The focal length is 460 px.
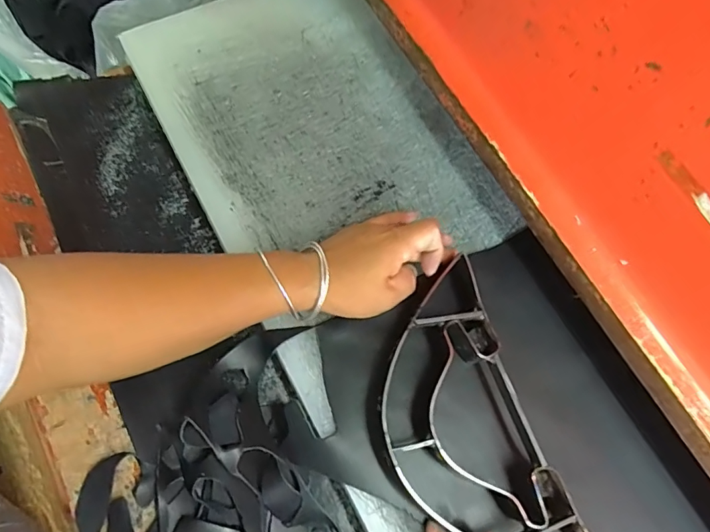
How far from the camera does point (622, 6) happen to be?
29.8 cm

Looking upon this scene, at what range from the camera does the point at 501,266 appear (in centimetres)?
45.0

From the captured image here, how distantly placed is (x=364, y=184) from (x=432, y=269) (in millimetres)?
117

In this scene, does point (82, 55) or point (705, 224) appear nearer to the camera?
point (705, 224)

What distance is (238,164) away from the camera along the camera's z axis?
1.463 ft

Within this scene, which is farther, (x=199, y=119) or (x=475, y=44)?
(x=199, y=119)

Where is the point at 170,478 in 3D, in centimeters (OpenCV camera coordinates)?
(-14.9, 17.2, 35.2)

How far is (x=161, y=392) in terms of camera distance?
379mm

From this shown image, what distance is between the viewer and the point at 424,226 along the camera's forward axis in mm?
379

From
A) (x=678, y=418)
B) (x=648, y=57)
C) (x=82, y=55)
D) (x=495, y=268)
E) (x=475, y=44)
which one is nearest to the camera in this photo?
(x=648, y=57)

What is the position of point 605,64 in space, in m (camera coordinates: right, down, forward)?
(0.161, -0.129, 0.322)

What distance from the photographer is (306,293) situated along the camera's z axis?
350mm

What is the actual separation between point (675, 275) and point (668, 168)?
7.8 centimetres

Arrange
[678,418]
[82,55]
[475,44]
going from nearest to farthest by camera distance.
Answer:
1. [678,418]
2. [475,44]
3. [82,55]

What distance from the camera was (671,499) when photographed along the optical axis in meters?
0.397

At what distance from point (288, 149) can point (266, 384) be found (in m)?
0.231

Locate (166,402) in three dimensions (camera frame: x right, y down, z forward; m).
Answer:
(-0.161, 0.116, 0.376)

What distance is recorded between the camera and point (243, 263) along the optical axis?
0.349 metres

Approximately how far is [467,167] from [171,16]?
1.151ft

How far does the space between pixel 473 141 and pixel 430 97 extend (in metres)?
0.101

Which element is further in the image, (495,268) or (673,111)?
(495,268)

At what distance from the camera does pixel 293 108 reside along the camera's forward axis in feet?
1.567

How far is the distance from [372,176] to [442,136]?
0.295ft
